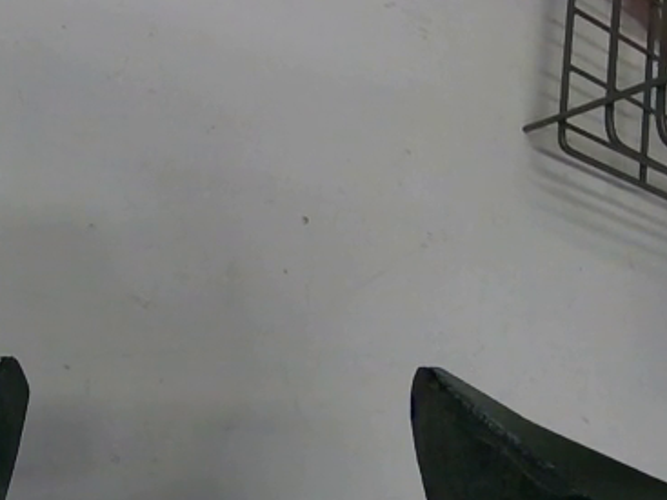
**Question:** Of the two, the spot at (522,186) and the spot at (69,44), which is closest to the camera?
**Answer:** spot at (69,44)

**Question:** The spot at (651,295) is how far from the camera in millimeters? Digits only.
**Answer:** 422

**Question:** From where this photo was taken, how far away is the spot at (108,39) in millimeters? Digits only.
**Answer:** 251

